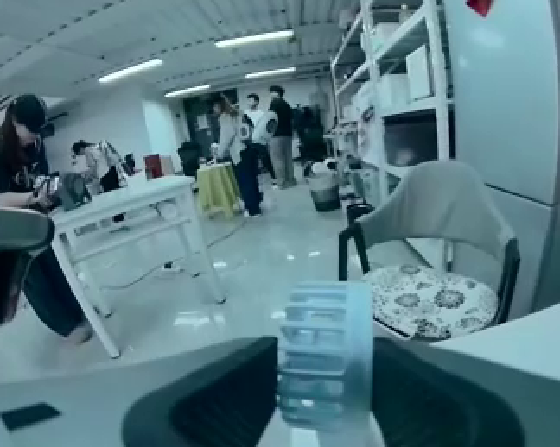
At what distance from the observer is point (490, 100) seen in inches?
26.23

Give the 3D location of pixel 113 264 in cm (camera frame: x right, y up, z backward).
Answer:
(-177.9, -44.8, -261.3)

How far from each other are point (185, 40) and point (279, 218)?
3584 mm

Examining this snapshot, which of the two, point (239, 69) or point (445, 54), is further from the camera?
point (239, 69)

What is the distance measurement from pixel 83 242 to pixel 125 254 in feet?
5.302

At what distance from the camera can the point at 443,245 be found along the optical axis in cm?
112.1

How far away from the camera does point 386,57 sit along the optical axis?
1586 mm

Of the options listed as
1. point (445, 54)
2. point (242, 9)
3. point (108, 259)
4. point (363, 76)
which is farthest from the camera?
point (242, 9)

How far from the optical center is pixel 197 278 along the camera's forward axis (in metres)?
2.047

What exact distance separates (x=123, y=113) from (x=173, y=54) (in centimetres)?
162.8

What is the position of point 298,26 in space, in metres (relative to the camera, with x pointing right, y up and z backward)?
(0.209, 3.480, -3.907)

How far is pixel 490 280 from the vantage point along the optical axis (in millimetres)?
852

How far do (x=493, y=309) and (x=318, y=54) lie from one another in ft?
17.285

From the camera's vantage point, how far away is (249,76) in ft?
14.901

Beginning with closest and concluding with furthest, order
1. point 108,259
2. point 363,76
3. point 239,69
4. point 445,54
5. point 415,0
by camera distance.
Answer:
point 445,54
point 415,0
point 363,76
point 108,259
point 239,69

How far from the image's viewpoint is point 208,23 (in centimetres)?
340.1

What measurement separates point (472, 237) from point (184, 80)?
560.5 cm

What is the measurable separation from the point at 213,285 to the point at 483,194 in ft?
4.921

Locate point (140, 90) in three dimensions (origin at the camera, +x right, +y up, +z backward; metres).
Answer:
(-2.963, 2.677, -4.837)

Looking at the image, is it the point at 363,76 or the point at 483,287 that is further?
the point at 363,76

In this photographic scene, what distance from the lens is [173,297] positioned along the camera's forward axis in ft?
6.047

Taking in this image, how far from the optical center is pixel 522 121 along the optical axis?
548mm
